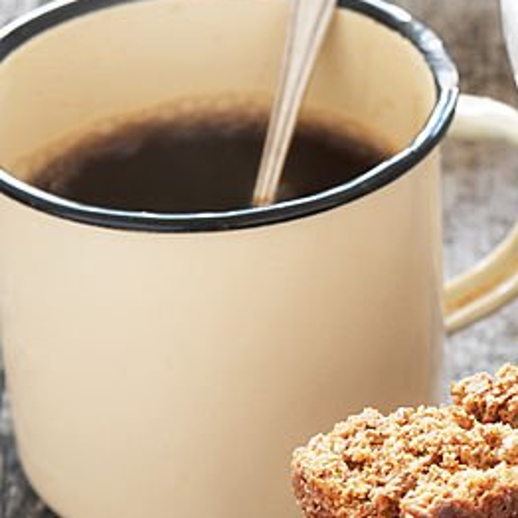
sensor-to-black coffee seen at (200, 161) distance (cm)	66.6
